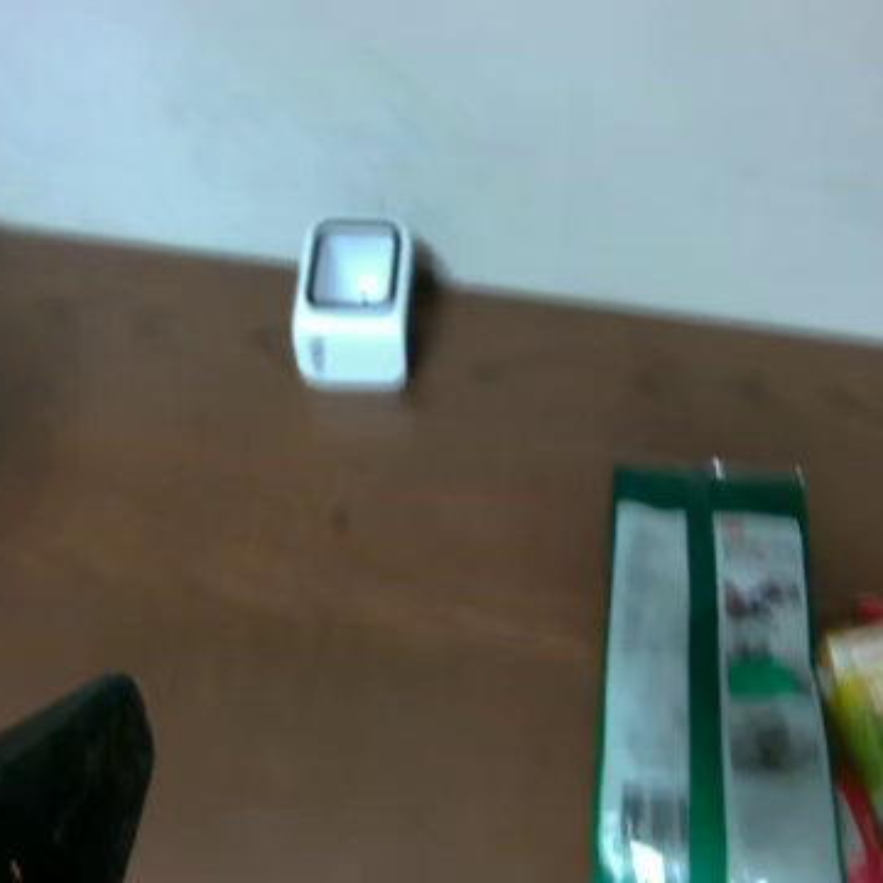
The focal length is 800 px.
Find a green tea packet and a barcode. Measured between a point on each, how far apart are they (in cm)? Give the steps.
Green tea packet: at (712, 788), depth ≈ 44.7 cm
Barcode: at (651, 808), depth ≈ 44.0 cm
Offset across the image ≈ 3.7 cm
Depth offset = 44.7 - 44.0 = 0.7 cm
Total distance = √(offset across the image² + depth offset²) = √(3.7² + 0.7²) = 3.8 cm
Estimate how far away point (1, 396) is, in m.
0.64
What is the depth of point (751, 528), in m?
0.56
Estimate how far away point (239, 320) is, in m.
0.71
